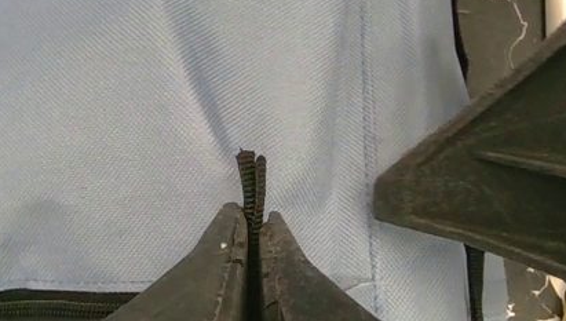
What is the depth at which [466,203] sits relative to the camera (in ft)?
0.508

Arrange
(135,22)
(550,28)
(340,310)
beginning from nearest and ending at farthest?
(340,310)
(135,22)
(550,28)

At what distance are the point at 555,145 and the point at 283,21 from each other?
90mm

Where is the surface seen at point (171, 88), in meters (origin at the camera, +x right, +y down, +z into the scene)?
(-0.037, -0.024, 0.195)

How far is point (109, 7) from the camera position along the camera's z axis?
0.205 metres

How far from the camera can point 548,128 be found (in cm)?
13.9

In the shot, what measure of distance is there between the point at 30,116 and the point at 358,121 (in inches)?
4.66

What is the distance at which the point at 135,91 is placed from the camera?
0.659 feet

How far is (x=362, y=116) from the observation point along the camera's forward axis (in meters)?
0.189

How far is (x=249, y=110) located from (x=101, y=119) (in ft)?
0.193

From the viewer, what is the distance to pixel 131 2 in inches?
7.97

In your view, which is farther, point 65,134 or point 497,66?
point 497,66

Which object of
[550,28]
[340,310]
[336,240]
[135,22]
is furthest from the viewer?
[550,28]

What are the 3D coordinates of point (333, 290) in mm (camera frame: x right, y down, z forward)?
(8, 20, 93)

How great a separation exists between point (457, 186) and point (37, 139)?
14.5 centimetres

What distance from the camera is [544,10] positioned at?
328 mm

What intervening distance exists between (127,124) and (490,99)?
120mm

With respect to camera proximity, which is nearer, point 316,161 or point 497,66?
point 316,161

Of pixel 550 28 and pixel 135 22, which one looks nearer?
pixel 135 22

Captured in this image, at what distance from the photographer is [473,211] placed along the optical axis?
0.154m

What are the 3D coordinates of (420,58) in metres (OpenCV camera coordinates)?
(0.047, -0.035, 0.204)

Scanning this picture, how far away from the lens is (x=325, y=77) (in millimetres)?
184

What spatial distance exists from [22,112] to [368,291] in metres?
0.138
